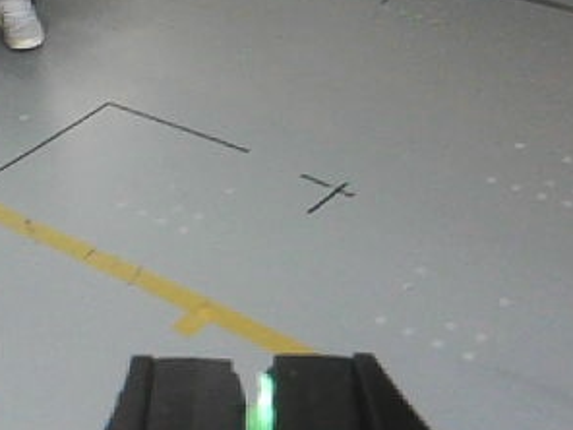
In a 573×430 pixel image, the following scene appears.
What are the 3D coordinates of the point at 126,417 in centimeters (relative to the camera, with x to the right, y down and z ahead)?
(-1.7, 2.2, 10.2)

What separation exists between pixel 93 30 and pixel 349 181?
100.3 cm

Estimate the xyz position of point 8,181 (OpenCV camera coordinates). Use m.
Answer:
(-0.586, -0.071, 2.000)

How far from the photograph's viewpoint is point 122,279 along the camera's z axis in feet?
5.698

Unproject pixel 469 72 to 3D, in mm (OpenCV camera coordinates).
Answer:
(457, -356, 2392)

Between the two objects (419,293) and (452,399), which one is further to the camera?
(419,293)

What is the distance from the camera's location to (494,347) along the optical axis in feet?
5.249

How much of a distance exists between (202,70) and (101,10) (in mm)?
493

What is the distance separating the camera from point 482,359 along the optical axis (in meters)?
1.579

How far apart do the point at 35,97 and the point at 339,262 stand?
952 millimetres

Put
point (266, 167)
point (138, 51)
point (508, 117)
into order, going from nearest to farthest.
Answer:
point (266, 167)
point (508, 117)
point (138, 51)

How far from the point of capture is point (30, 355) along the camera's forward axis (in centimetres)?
157.8

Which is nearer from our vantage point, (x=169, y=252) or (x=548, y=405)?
(x=548, y=405)

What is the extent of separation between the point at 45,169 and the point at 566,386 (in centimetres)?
113.8

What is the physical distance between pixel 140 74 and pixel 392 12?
758 millimetres

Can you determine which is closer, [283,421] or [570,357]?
[283,421]

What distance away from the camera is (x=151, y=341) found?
1.600 meters

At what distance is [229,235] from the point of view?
1843 millimetres

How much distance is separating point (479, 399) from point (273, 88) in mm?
1069

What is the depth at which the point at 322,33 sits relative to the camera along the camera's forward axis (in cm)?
256.9

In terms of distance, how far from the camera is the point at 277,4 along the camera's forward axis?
2.737 meters

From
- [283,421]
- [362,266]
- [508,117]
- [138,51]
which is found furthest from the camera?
[138,51]

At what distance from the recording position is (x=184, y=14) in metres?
2.682
